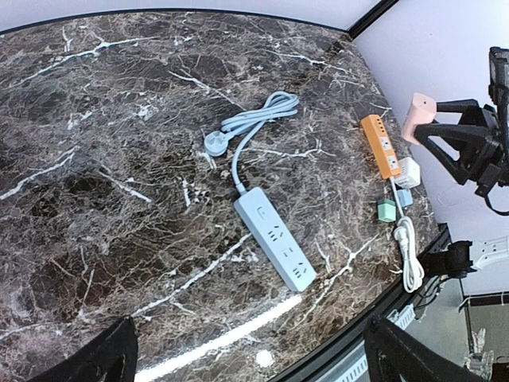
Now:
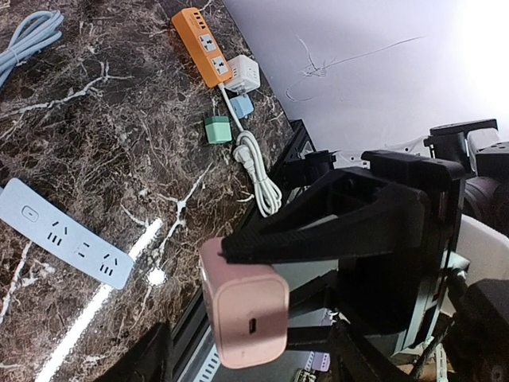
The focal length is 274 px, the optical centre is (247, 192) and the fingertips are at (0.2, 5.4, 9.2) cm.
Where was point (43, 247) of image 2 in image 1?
[257, 241]
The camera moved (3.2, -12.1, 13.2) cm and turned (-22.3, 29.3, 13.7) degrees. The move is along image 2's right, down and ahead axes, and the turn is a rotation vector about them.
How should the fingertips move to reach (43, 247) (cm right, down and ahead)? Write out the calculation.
Match in image 1: (257, 241)
Lens distortion: too large to triangulate
Estimated depth ≈ 21.9 cm
Right of the camera ≈ -20.7 cm
Down from the camera ≈ 5.6 cm
Offset = (right, down, depth) - fingertips = (-20.7, 5.6, 21.9) - (0.2, 5.4, 9.2) = (-20.9, 0.2, 12.7) cm
Between the fingers? no
